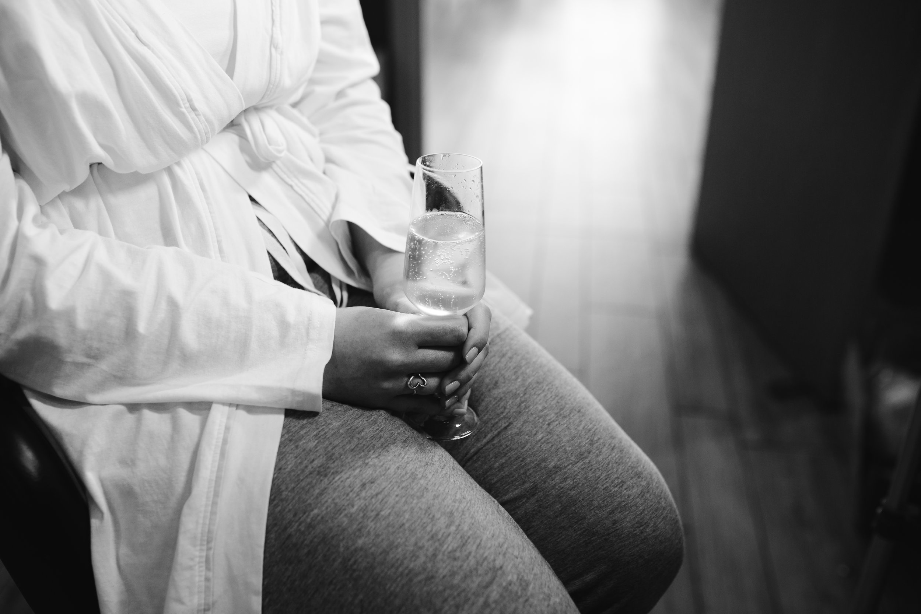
To fit around the champagne flute, the fingers should spread 6 centimeters.
From one end to the other, the glass rim is roughly 5 centimeters.
Judging from the image, the champagne flute is about 20 centimeters long.
The glass rim lies at roughly 75 centimeters from the camera.
